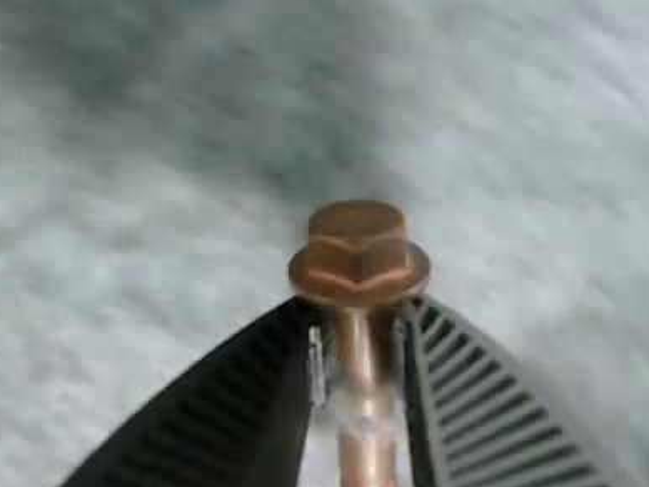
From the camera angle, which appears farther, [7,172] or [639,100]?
[639,100]

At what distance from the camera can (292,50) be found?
15.1cm

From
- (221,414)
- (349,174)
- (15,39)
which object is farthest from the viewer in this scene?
(349,174)

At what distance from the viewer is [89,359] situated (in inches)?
6.11

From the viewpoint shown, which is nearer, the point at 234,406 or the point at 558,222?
the point at 234,406

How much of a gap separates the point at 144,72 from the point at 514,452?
9.9 cm

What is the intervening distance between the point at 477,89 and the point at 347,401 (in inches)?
3.04

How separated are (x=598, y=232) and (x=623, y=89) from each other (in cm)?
3.4

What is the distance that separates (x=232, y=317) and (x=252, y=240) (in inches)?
0.67

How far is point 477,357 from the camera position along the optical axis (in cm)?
10.6

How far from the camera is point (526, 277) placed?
0.17 m

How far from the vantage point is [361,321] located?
118 millimetres

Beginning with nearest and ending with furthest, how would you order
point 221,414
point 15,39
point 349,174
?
point 221,414, point 15,39, point 349,174

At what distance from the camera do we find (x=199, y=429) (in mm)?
98

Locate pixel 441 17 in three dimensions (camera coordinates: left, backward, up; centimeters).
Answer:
(-2.5, -15.6, 4.8)

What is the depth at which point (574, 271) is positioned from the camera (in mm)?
177

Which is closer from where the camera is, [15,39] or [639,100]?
[15,39]

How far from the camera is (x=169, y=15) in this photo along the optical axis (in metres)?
0.14

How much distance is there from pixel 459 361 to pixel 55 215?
0.275 feet

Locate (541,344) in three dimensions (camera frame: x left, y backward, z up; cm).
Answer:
(-5.2, -18.0, -2.4)

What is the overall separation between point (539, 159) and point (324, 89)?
0.05 m

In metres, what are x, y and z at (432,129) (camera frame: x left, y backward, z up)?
(-0.023, -0.161, 0.025)

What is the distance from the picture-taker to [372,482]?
12.4cm
